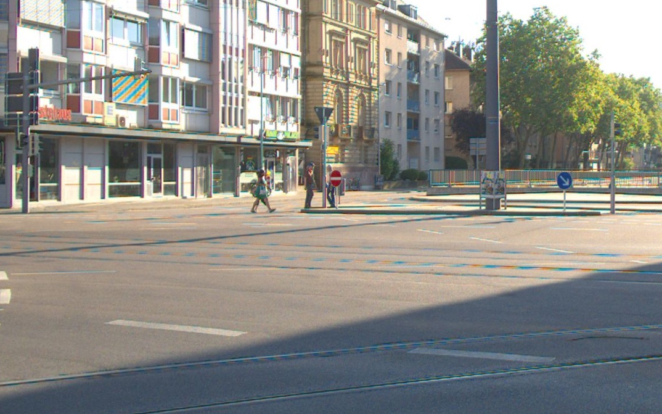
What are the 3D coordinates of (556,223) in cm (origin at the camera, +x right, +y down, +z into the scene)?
(629, 46, 2745)

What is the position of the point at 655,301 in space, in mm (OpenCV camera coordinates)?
(3776, 1058, 11391)

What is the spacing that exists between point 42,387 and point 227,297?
4.54 m

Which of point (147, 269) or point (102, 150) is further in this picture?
point (102, 150)

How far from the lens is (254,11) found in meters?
66.3

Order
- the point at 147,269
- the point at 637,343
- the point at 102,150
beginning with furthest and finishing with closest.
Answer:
the point at 102,150 → the point at 147,269 → the point at 637,343

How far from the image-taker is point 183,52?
58935mm

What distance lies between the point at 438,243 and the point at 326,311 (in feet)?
34.5

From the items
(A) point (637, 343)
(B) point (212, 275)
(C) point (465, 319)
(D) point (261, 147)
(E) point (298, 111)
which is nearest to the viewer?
(A) point (637, 343)

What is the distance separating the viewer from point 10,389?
24.1ft

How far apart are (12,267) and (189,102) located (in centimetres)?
4671

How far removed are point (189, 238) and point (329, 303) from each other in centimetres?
1272

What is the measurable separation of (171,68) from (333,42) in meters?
24.8

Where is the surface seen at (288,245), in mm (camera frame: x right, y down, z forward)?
(-883, 764, 21354)

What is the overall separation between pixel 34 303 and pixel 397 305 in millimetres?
4079

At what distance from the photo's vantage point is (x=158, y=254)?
19.0m

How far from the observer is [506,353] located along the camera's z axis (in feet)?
27.3

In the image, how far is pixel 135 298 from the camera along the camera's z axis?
12.1m

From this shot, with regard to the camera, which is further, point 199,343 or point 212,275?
point 212,275

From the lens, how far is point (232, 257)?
1831 cm

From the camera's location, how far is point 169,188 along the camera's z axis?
59729 mm

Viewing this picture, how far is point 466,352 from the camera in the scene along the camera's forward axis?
836 cm

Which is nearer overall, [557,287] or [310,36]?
[557,287]
